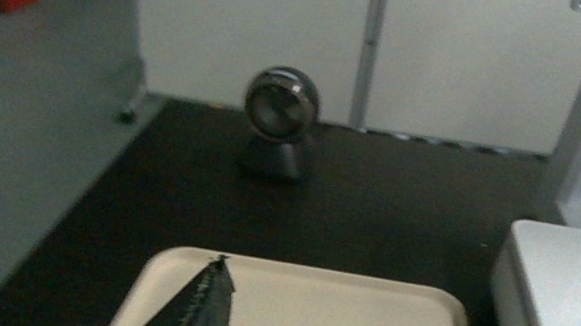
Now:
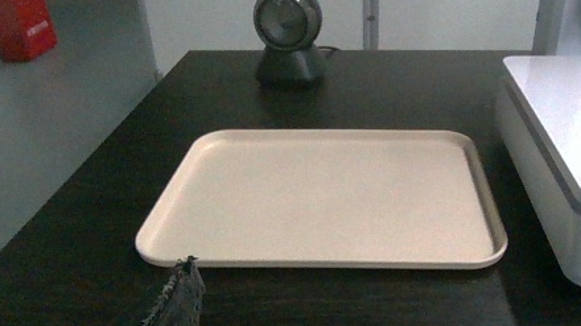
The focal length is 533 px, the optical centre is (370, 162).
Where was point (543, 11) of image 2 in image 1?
[561, 150]
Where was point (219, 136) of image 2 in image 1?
[180, 255]
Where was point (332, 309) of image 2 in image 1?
out of view
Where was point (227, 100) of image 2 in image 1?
[200, 189]
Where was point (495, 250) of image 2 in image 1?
out of view
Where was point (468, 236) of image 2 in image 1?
out of view
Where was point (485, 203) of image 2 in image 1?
out of view
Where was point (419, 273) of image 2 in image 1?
out of view
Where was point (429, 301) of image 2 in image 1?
out of view
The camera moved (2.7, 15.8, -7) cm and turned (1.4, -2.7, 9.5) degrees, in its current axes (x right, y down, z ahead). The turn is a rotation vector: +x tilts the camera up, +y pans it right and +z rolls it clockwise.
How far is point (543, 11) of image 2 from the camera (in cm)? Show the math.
Match in image 1: (561, 150)
Lens distortion: small
Corrected for the turn = (561, 150) rotated by (-1.4, 2.7, -9.5) degrees = (586, 129)
Disparity in y = 129 - 11 = 118 px
Pixels from centre = 129 - 162 = -33 px
Depth = (focal length * move down - pixels from centre * move ahead) / disparity = (533 * 15.8 - (-33) * (-7)) / 118 = (8421.4 - 231) / 118 = 8190.4 / 118 = 69.4 cm
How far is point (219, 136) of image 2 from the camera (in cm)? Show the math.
Match in image 1: (180, 255)
Lens distortion: small
Corrected for the turn = (180, 255) rotated by (-1.4, 2.7, -9.5) degrees = (226, 295)
Disparity in y = 295 - 136 = 159 px
Pixels from centre = 295 - 162 = 133 px
Depth = (focal length * move down - pixels from centre * move ahead) / disparity = (533 * 15.8 - 133 * (-7)) / 159 = (8421.4 - (-931)) / 159 = 9352.4 / 159 = 58.8 cm
